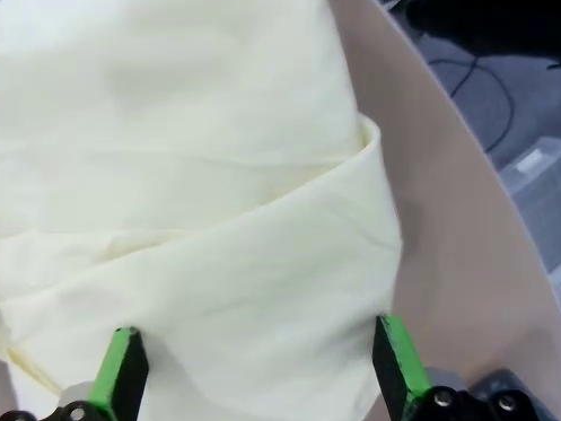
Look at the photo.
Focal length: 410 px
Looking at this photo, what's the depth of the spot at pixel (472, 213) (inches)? 7.8 inches.
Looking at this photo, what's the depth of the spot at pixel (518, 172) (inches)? 41.1 inches.
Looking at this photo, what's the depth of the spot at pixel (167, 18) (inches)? 3.9 inches.
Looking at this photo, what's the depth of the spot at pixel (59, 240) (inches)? 5.2 inches.
